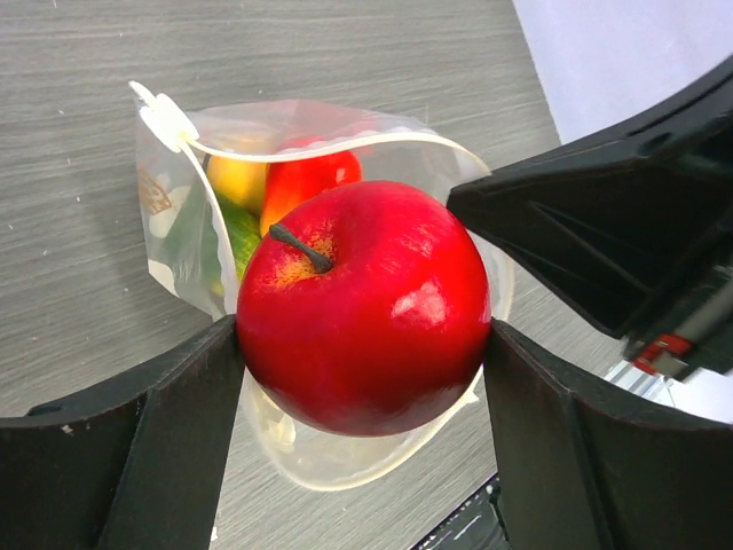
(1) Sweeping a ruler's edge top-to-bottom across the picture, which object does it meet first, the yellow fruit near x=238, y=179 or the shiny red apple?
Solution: The yellow fruit.
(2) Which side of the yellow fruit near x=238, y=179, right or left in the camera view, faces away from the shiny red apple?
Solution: Left.
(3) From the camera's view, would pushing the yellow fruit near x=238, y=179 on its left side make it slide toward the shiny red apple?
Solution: Yes.
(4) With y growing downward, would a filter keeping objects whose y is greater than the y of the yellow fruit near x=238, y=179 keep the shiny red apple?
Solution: Yes.
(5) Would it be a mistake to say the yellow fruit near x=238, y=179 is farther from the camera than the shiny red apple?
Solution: No.
